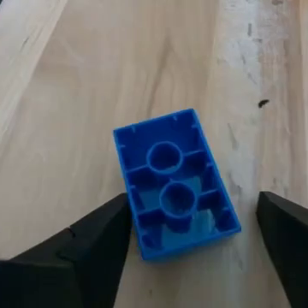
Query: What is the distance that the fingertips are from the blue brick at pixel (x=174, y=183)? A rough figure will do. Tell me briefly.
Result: approx 2 centimeters
